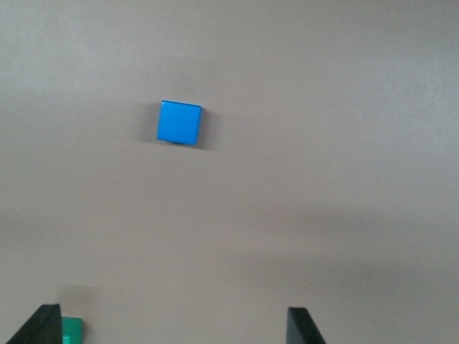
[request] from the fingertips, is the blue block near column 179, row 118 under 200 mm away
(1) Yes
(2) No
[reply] 2
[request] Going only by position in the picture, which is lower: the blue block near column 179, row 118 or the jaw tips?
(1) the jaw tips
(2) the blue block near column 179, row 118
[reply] 1
